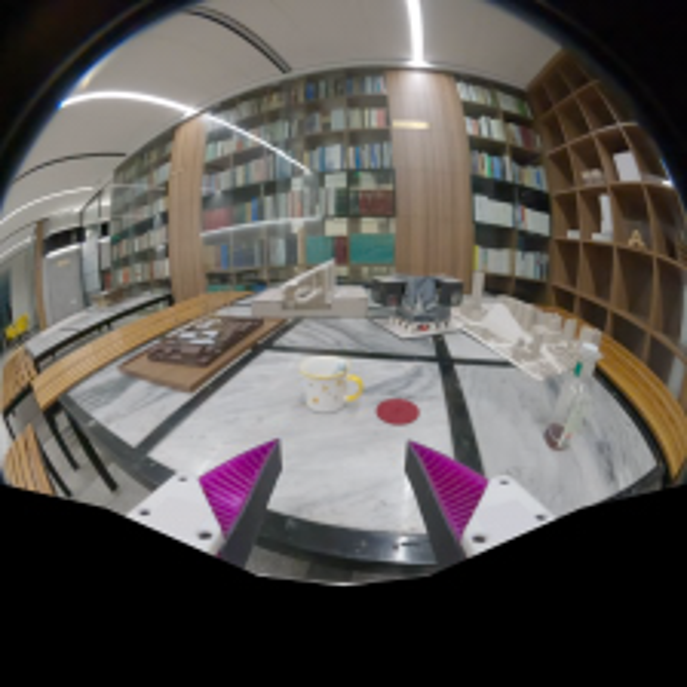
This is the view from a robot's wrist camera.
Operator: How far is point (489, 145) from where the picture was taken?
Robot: 1.89 meters
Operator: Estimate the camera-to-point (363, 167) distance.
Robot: 2.18 meters
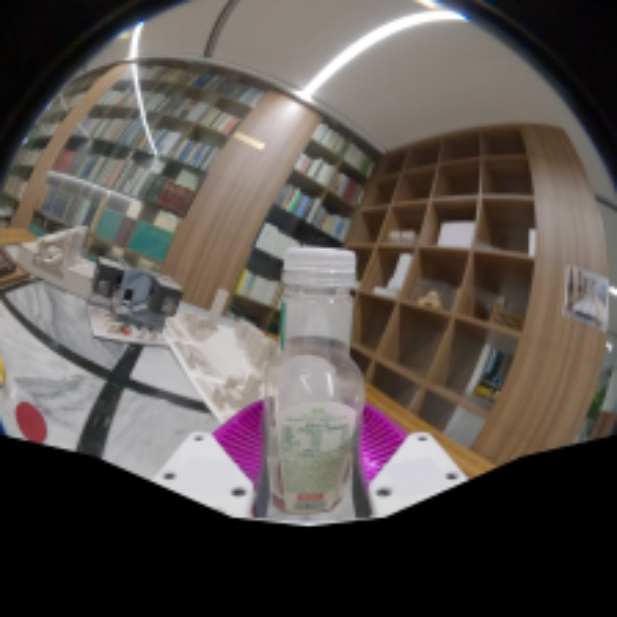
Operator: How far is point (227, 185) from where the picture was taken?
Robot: 2.02 meters
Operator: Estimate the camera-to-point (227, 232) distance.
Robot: 2.12 meters
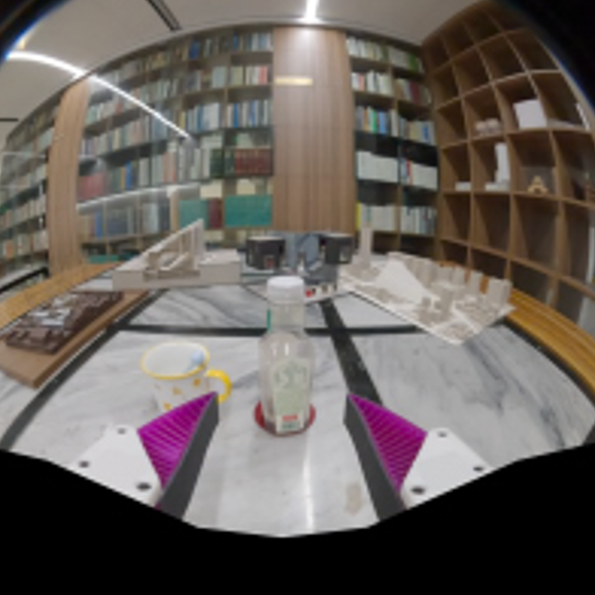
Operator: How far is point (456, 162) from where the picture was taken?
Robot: 2.18 meters
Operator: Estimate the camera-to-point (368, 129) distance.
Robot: 2.11 meters
